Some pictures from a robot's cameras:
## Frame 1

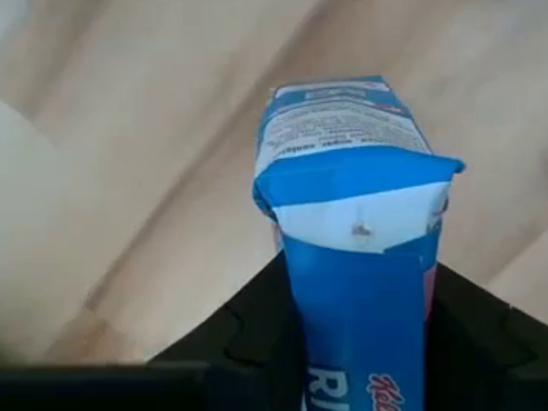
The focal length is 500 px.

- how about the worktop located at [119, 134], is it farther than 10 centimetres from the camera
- yes
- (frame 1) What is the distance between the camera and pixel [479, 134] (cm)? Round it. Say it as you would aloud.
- twenty centimetres
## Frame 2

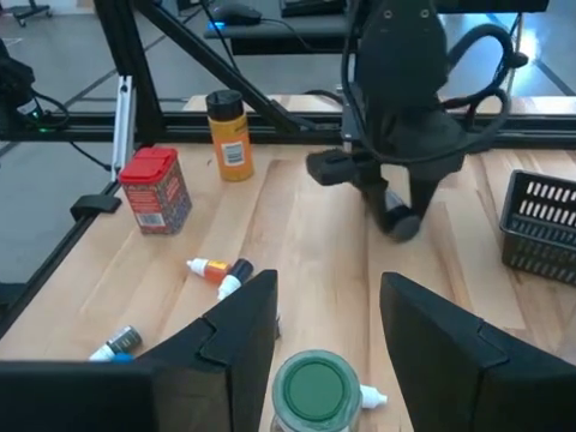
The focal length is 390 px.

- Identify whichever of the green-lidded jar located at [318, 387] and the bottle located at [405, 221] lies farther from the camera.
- the bottle
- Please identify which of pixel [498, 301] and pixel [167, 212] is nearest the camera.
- pixel [498, 301]
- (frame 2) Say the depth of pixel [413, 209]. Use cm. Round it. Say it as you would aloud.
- forty-two centimetres
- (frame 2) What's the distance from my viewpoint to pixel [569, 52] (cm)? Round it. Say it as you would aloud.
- three hundred fifteen centimetres
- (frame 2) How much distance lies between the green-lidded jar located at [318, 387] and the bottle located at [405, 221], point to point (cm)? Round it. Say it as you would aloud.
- twenty-five centimetres
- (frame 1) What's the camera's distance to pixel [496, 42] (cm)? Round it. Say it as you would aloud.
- nineteen centimetres
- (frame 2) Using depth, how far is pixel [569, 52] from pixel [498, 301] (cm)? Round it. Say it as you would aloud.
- three hundred eighty-two centimetres
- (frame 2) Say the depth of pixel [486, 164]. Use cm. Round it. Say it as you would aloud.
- fifty-two centimetres
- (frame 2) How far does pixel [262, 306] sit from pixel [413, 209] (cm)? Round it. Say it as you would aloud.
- thirty-six centimetres
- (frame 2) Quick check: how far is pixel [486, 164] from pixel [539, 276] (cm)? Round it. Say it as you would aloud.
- twenty centimetres
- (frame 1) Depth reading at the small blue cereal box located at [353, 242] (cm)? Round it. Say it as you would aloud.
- seven centimetres
